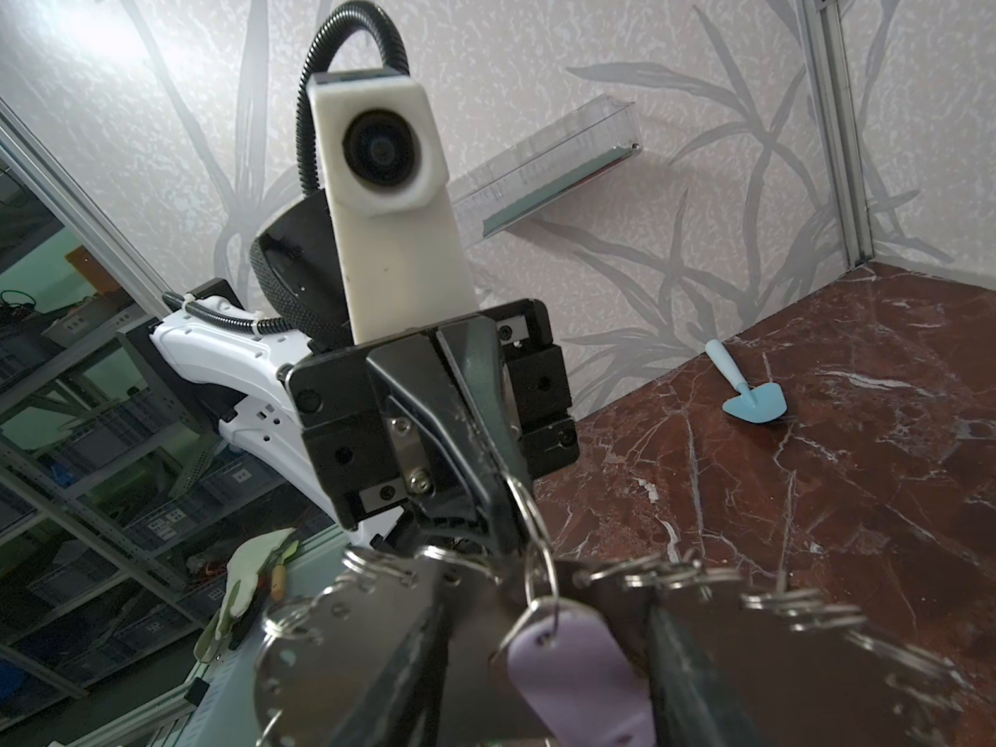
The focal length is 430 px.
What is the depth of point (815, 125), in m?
0.665
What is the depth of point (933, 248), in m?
0.612
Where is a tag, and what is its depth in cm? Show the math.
Location: (571, 674)
Opposite edges: (543, 721), (627, 660)
Span in pixels = sqrt((627 - 543)**2 + (721 - 660)**2) = 104 px
Physical span ~ 2.2 cm
Distance = focal length * physical span / span in pixels = 430 * 2.2 / 104 = 9.1 cm
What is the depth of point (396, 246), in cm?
14.4
